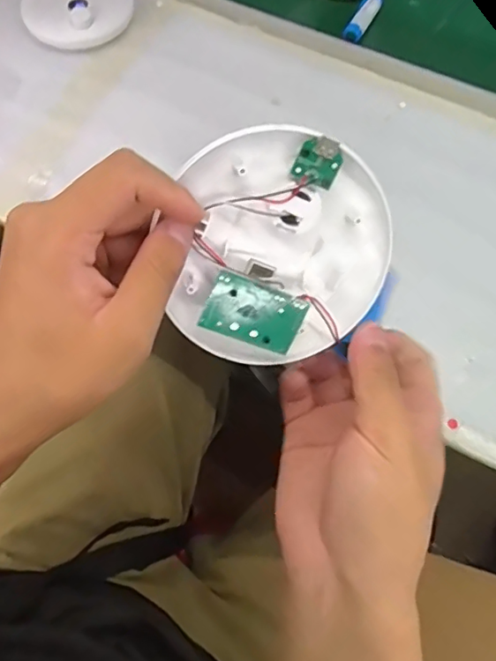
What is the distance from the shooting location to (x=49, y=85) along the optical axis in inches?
20.33

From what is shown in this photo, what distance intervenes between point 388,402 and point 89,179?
6.21 inches

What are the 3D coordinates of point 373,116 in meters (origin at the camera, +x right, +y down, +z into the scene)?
(0.114, -0.194, 0.483)

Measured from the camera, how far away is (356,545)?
0.238 metres

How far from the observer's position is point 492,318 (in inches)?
16.78

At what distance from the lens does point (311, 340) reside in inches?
10.50

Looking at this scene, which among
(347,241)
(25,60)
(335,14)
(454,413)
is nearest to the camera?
(347,241)

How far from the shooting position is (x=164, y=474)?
0.534 meters

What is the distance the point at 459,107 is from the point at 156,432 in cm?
42.4

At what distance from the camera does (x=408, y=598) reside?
239 mm

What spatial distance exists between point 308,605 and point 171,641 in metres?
0.189

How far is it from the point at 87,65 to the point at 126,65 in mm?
39

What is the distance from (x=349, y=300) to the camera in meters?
0.265

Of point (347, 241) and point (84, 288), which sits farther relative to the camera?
point (347, 241)

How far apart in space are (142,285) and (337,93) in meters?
0.361

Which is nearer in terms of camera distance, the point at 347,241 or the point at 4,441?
the point at 4,441

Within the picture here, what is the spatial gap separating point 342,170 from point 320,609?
0.192 meters

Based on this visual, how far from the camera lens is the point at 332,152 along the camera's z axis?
22.7 centimetres

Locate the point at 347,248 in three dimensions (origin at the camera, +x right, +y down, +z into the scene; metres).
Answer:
(0.047, -0.039, 0.256)

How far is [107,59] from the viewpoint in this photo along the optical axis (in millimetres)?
519

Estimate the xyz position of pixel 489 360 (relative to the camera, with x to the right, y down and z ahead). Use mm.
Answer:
(181, 21, 419)

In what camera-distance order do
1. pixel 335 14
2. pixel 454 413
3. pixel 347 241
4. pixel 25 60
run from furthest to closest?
pixel 335 14 > pixel 25 60 > pixel 454 413 > pixel 347 241
